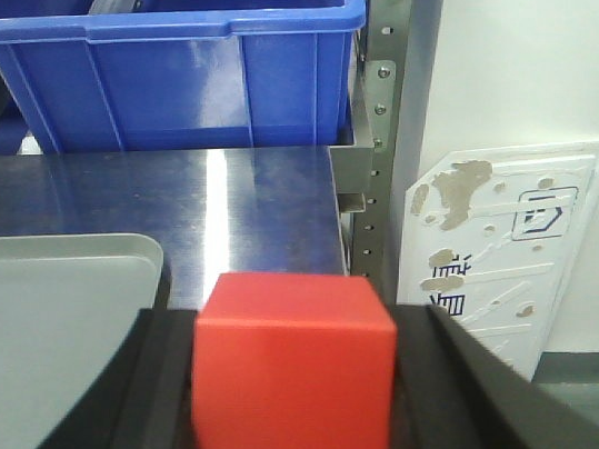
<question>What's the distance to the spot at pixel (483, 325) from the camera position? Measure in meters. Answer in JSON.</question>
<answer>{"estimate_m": 1.064}</answer>
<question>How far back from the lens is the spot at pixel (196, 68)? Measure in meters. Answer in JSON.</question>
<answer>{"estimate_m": 0.495}</answer>
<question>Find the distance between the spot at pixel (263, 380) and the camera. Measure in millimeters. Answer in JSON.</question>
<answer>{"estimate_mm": 90}</answer>
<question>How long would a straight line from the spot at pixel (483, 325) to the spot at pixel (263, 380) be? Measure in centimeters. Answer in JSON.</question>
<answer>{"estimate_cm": 104.9}</answer>
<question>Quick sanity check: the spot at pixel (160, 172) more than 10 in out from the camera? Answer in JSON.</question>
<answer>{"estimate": true}</answer>
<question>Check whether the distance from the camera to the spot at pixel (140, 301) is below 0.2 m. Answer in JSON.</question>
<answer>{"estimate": false}</answer>
